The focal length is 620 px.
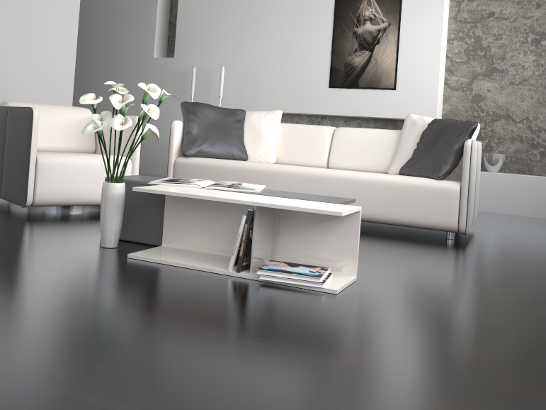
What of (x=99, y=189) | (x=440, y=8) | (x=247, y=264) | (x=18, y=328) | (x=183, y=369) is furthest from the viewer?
(x=440, y=8)

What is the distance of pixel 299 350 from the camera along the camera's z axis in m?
1.80

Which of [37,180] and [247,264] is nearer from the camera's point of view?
[247,264]

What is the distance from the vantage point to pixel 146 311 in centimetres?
204

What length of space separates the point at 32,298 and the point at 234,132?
10.1 ft

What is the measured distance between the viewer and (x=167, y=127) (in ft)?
25.3

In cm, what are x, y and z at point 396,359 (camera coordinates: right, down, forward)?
(34, 42, 179)

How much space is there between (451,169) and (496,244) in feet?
1.79

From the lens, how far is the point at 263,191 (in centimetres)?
308

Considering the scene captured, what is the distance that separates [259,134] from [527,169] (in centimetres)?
294

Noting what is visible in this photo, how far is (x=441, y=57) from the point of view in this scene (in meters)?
6.33

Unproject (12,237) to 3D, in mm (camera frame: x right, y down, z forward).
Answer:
(-1284, 158, 3077)

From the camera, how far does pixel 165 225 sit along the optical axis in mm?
3058

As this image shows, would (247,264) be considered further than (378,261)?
No

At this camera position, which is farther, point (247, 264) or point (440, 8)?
point (440, 8)

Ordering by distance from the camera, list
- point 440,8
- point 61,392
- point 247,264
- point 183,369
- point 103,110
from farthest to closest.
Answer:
1. point 103,110
2. point 440,8
3. point 247,264
4. point 183,369
5. point 61,392

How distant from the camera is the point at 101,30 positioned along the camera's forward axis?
8068 mm

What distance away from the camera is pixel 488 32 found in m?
6.35

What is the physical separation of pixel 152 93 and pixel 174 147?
2.00 metres

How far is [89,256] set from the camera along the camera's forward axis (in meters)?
2.78

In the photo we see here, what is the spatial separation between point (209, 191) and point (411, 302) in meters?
1.00

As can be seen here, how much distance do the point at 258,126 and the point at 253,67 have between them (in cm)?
230

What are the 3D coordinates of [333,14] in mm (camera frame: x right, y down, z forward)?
(670, -2098, 6731)
